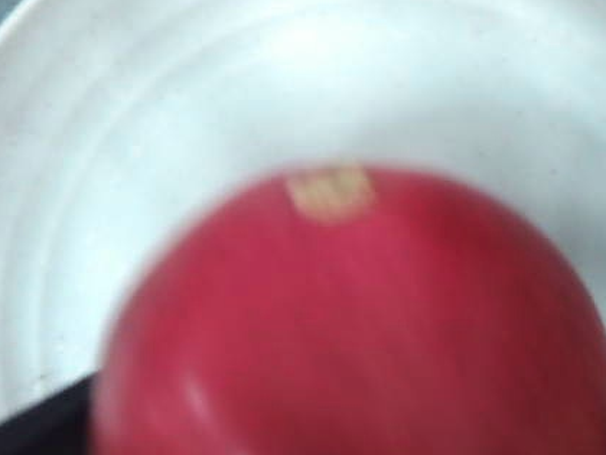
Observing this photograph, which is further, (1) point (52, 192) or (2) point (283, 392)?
(1) point (52, 192)

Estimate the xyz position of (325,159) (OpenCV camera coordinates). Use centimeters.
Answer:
(0.5, -1.4, 13.9)

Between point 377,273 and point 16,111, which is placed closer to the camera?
point 377,273

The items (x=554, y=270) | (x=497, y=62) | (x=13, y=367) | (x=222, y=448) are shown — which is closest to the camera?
(x=222, y=448)

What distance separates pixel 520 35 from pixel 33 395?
133 millimetres

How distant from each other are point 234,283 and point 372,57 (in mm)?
72

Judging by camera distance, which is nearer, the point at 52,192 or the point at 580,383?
the point at 580,383

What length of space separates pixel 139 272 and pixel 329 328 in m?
0.085

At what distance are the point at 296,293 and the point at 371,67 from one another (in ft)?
0.235

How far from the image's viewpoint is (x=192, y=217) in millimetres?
147

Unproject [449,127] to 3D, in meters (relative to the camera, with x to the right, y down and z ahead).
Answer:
(0.030, -0.020, 0.131)

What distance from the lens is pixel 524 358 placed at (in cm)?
7.6

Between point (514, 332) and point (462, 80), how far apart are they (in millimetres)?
68

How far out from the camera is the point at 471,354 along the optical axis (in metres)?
0.074

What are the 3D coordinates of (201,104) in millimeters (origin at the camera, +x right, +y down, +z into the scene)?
(-22, -27, 143)

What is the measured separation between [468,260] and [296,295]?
0.021 metres

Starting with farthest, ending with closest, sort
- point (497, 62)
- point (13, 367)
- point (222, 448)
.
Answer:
point (13, 367) > point (497, 62) > point (222, 448)

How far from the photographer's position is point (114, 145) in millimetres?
142

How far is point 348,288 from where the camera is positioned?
7.6 cm

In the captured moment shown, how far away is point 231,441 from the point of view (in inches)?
2.83

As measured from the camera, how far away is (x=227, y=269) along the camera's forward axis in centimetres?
8.0

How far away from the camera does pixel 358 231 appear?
0.079 metres

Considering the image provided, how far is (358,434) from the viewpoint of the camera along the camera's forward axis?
2.80 inches
